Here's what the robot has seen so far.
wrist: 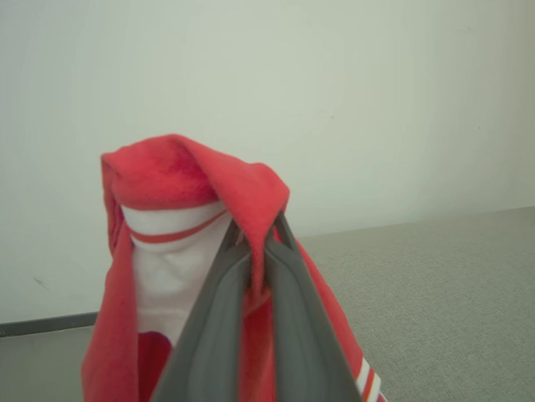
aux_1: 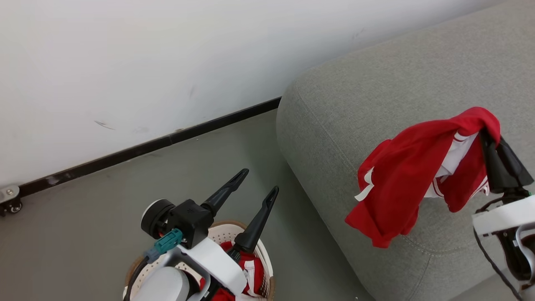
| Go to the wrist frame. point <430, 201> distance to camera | 90.8 centimetres |
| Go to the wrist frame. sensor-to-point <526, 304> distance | 38.0 centimetres |
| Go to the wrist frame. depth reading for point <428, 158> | 85.6 centimetres |
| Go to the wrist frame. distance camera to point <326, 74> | 73.0 centimetres |
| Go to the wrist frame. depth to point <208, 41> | 64.9 centimetres |
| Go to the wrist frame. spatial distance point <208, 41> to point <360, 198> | 58.3 centimetres |
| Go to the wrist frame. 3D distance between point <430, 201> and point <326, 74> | 51.4 centimetres |
